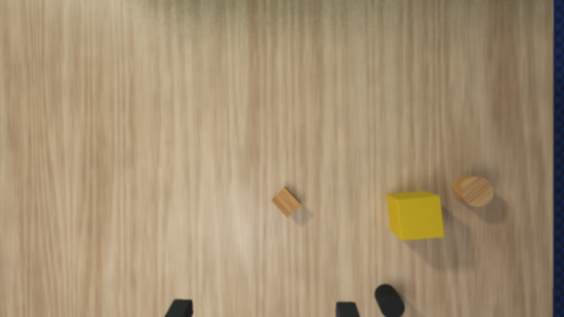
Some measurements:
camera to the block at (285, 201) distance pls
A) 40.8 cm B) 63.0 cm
A) 40.8 cm
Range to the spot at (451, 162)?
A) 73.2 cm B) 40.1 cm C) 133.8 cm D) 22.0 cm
B) 40.1 cm
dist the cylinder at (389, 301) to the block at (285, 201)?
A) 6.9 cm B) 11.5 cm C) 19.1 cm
C) 19.1 cm
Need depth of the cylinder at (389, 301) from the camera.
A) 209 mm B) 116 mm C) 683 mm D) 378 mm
D) 378 mm
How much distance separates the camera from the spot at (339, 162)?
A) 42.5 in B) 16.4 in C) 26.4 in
B) 16.4 in
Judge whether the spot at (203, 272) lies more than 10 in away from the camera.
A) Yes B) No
A) Yes
